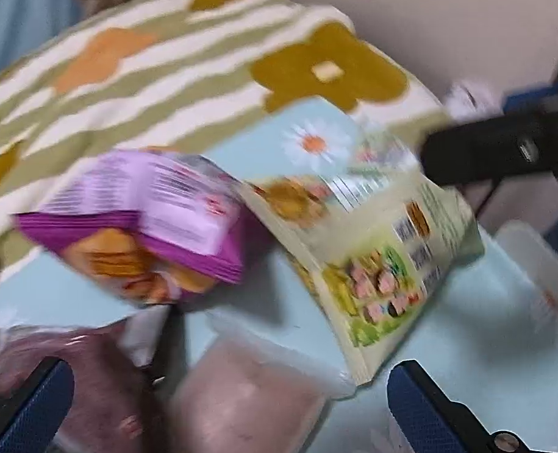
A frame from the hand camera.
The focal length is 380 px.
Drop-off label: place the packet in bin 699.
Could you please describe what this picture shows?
Several small, colourful packets lie on a light blue surface beside striped, flowered fabric, with dark gripper parts at the edges of the view.
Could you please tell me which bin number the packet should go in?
Bin 699
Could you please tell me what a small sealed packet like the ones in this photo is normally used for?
It is normally used to hold and protect a small product, such as a snack.
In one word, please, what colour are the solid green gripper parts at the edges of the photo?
Black
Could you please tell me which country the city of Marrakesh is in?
Morocco
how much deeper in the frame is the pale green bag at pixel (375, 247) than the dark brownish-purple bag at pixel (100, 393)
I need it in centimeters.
3.2 cm.
